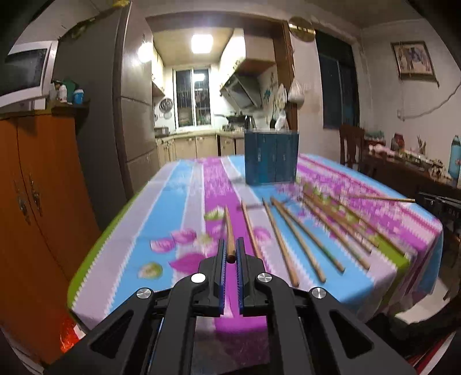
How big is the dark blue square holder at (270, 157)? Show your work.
Real size ≈ 13.6 cm
Edge pixels: (271, 130), (271, 183)
Apparent size = 183 - 130 = 53 px
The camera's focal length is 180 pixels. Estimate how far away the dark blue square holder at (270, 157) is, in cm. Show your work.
Distance = focal length · real size / apparent size = 180 · 13.6 / 53 = 46.2 cm
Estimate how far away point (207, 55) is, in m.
2.526
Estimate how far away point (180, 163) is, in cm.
76.4
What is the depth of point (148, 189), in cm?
47.0
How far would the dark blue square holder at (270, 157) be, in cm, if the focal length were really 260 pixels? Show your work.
Distance = focal length · real size / apparent size = 260 · 13.6 / 53 = 66.7 cm
